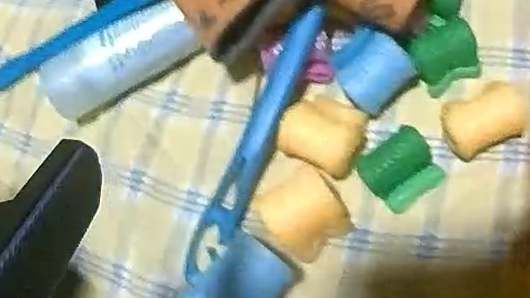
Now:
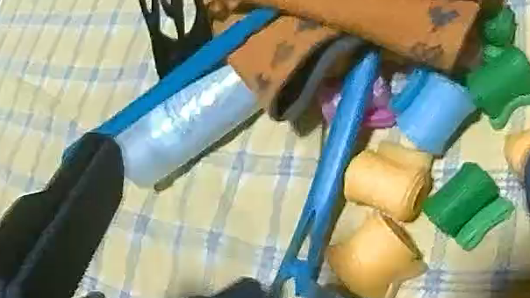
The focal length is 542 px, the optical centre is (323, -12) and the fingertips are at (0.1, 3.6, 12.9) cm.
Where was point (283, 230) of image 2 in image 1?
[210, 175]
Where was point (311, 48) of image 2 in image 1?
out of view
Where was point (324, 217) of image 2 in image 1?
[253, 166]
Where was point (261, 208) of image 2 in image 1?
[187, 151]
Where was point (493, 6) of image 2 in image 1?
out of view
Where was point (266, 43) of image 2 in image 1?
out of view
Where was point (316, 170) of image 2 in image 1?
[249, 118]
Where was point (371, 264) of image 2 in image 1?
[298, 218]
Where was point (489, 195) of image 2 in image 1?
[422, 160]
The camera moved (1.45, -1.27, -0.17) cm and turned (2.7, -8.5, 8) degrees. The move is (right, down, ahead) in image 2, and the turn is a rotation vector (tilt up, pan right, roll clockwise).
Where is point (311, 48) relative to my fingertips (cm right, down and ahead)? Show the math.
Match in image 1: out of view, so can't triangulate
Estimated depth ≈ 23.3 cm
Right of the camera = (x − centre x) × depth / focal length = (311 − 323) × 23.3 / 542 = -0.5 cm
Down from the camera = (y − centre y) × depth / focal length = (48 − (-12)) × 23.3 / 542 = 2.6 cm
From the fingertips = (right, down, depth) − fingertips = (-0.5, 2.6, 23.3) − (0.1, 3.6, 12.9) = (-0.6, -1.0, 10.4) cm
Would the fingertips close on that exact spot? no
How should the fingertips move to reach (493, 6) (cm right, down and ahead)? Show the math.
Match in image 1: out of view, so can't triangulate
Estimated depth ≈ 24.9 cm
Right of the camera ≈ 8.1 cm
Down from the camera ≈ 0.9 cm
From the fingertips = (right, down, depth) − fingertips = (8.1, 0.9, 24.9) − (0.1, 3.6, 12.9) = (8.0, -2.7, 12.0) cm
Would the fingertips close on that exact spot? no
